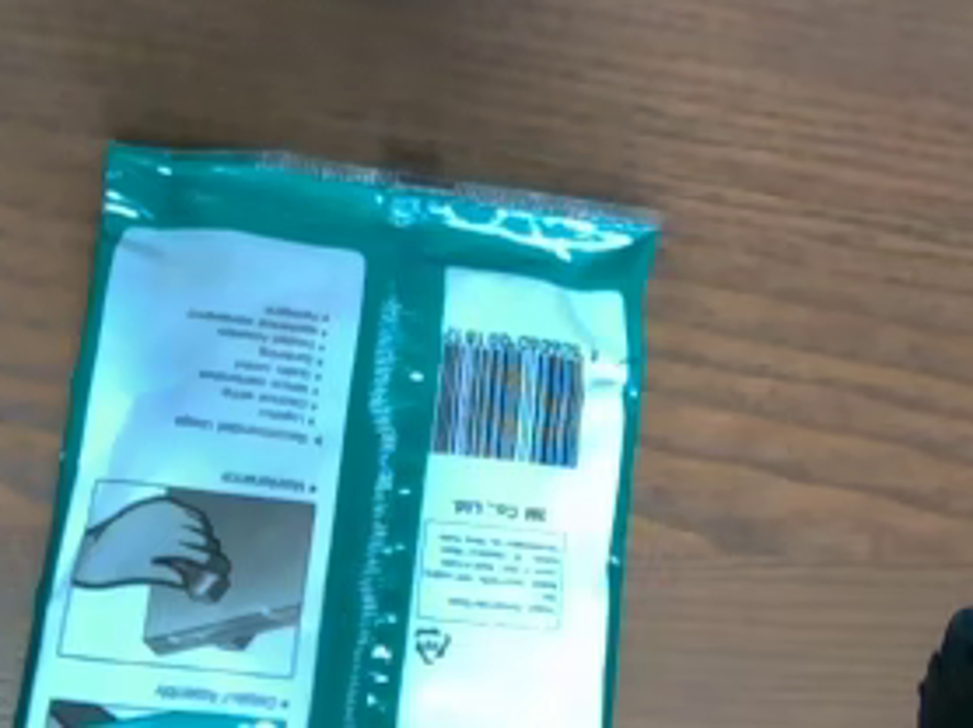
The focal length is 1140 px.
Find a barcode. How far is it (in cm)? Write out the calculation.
Location: (509, 376)
Edges: (440, 390), (579, 406)
Apparent size = √((579 - 440)² + (406 - 390)²) = 140 px
Real size ≈ 3.5 cm
Distance = focal length × real size / apparent size = 1140 × 3.5 / 140 = 28.5 cm
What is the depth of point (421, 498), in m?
0.266
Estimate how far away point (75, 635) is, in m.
0.247
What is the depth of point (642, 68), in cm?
32.1
